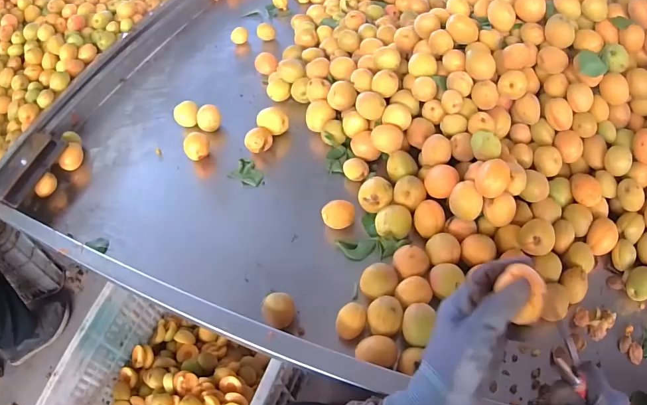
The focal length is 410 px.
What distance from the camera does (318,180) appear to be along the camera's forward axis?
608 mm

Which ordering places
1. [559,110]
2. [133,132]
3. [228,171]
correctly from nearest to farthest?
[559,110] → [228,171] → [133,132]

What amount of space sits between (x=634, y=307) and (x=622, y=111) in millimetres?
288

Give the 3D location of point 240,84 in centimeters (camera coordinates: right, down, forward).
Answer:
(-16.7, -24.7, 81.2)

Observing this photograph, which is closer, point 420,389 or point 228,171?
point 420,389

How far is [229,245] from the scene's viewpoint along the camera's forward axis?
54.6 centimetres

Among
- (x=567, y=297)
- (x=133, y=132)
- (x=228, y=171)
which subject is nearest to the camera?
(x=567, y=297)

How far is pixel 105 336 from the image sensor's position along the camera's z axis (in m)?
0.66

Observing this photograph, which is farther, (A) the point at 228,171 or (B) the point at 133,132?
(B) the point at 133,132

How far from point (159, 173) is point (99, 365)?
39.3 cm

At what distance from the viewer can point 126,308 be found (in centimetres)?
71.4

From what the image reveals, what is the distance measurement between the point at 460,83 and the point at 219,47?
0.64 meters

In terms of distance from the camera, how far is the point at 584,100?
495 mm

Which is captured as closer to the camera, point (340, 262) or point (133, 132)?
point (340, 262)

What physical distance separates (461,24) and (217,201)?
0.47 metres

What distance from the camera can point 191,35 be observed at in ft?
3.28

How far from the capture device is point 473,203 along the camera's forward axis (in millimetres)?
469

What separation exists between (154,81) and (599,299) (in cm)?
95.3

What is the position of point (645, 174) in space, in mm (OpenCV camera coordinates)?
(475, -46, 458)

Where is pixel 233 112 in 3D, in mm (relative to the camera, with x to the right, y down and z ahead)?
(-167, -172, 747)

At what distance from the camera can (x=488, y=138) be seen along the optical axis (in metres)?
0.50

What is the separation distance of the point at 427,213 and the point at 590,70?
32.7cm

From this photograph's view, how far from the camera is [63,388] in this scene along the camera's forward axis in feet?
1.85
